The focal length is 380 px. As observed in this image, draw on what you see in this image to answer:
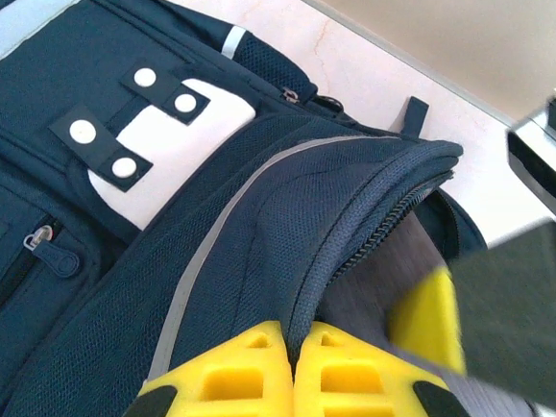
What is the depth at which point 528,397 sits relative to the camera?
4.04 inches

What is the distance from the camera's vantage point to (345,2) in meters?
0.530

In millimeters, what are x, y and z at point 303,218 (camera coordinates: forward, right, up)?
(106, 7, -3)

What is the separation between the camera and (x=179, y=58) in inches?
10.38

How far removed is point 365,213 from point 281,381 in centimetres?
4.8

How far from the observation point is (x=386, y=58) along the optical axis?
1.564ft

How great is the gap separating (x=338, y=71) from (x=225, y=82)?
9.29 inches

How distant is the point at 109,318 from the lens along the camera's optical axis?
0.558 feet

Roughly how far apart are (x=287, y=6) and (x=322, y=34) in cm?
6.3

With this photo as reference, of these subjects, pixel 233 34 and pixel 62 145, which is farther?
pixel 233 34

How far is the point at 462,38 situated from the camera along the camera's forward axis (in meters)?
0.476

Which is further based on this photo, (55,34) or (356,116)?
(356,116)

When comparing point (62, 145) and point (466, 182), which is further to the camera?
point (466, 182)

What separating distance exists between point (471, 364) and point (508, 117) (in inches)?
19.09

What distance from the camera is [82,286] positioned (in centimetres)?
20.5

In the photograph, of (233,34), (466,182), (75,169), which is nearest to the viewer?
(75,169)

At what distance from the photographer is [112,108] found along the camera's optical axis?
23.8 cm

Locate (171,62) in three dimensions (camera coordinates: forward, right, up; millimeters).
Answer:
(261, -74, 101)

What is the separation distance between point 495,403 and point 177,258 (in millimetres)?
139

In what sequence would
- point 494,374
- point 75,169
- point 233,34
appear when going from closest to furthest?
point 494,374, point 75,169, point 233,34

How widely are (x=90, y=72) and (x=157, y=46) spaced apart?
0.160 feet

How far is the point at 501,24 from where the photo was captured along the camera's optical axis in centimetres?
43.9

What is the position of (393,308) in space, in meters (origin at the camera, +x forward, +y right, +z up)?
(0.152, 0.047, -0.041)
